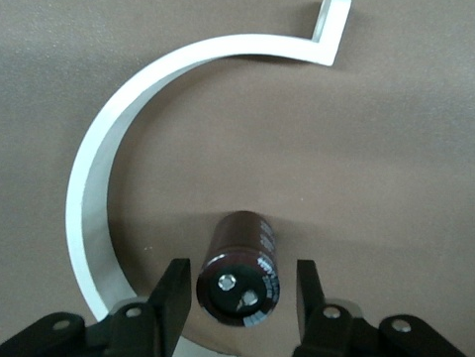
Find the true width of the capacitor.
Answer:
roughly 2.7 cm
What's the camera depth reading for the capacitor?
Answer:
roughly 13.5 cm
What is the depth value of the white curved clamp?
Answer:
roughly 14.5 cm
